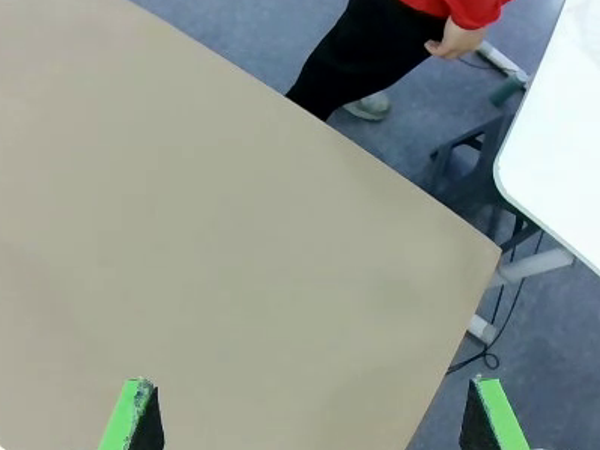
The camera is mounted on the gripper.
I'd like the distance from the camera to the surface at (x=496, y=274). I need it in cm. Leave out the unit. 154
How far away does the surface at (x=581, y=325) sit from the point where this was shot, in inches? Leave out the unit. 72
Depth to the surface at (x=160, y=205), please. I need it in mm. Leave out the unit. 684
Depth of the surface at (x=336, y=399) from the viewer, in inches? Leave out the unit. 26
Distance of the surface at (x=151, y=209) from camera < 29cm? no
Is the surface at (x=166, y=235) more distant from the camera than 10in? yes
